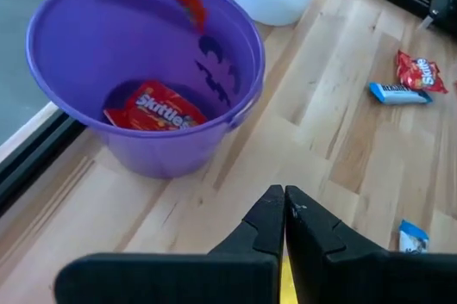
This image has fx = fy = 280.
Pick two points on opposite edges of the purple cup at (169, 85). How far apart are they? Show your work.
Actual span: about 12.7 cm
Edges: (40, 85), (262, 85)
Span in the image = 262 - 40 = 222 px
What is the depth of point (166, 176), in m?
0.251
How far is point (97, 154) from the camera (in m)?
0.255
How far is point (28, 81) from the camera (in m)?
1.160
